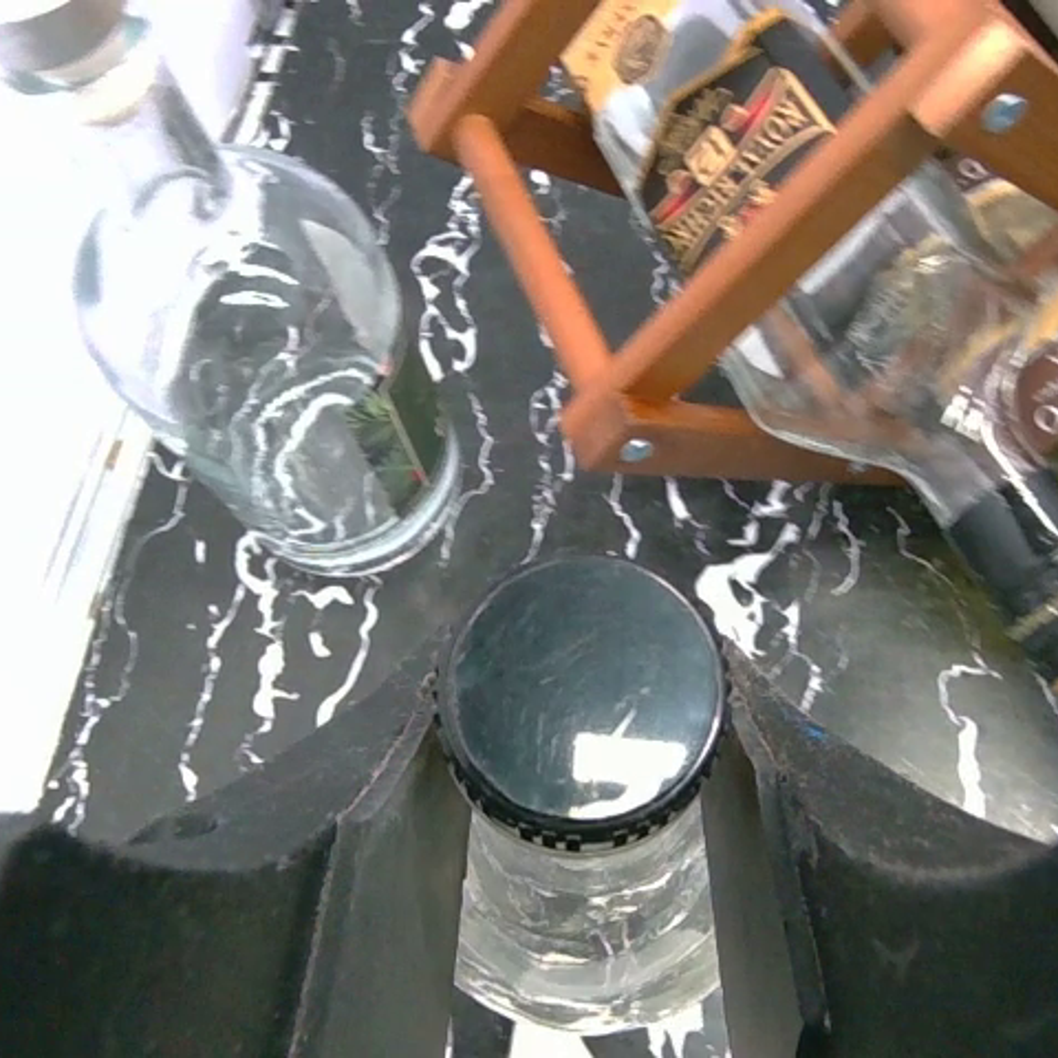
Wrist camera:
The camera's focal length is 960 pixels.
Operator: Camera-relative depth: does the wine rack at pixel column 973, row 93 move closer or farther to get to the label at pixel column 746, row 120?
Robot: farther
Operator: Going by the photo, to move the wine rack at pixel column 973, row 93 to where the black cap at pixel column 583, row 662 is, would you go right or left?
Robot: left
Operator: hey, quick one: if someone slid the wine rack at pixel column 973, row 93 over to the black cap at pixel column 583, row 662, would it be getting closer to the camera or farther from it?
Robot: closer
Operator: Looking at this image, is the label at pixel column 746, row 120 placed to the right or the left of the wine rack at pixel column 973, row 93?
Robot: left
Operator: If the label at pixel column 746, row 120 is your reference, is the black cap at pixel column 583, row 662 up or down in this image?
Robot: down
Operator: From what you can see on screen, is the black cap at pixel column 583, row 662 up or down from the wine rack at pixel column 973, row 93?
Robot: down
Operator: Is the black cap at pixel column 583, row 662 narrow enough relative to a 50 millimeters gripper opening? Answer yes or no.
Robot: yes
